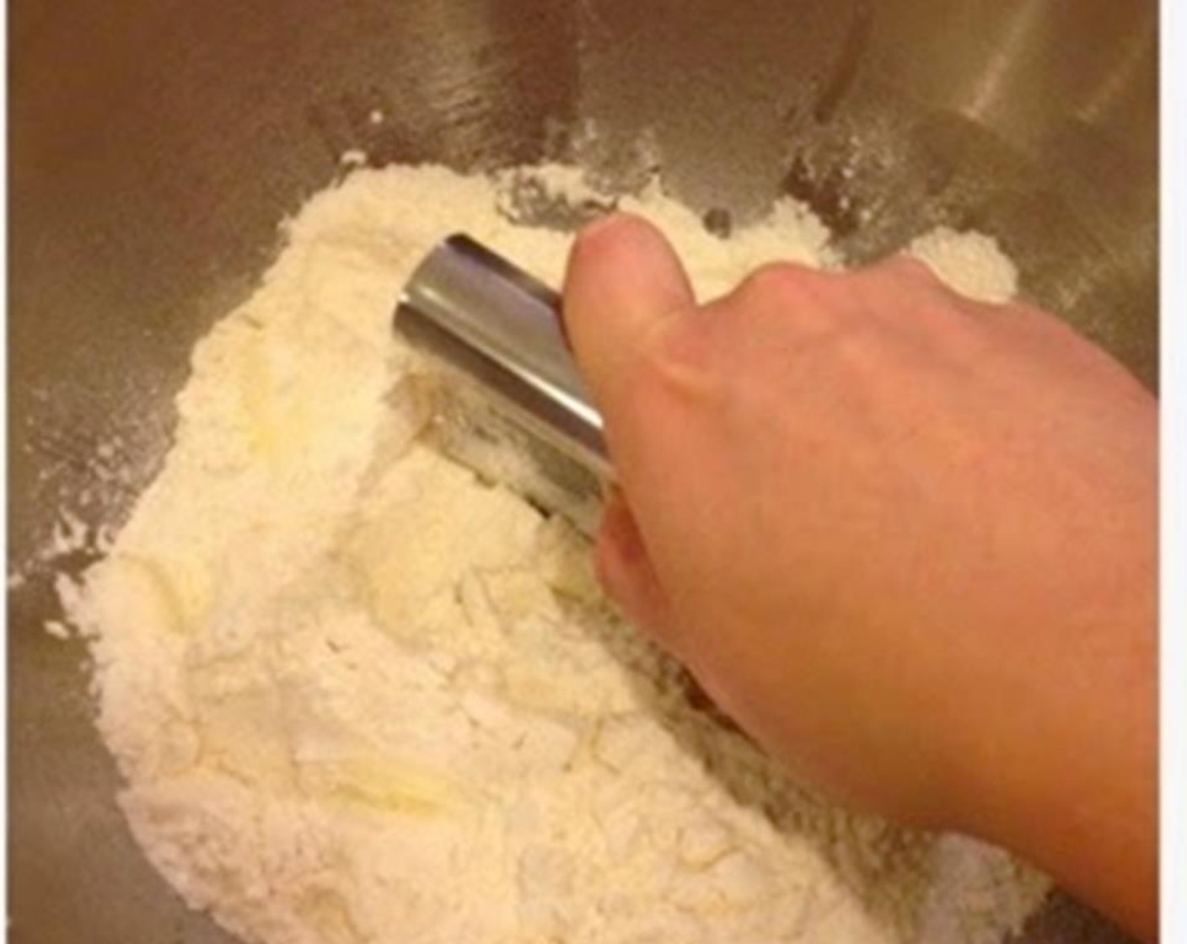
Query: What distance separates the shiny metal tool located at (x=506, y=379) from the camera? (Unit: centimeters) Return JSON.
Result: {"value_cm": 54}
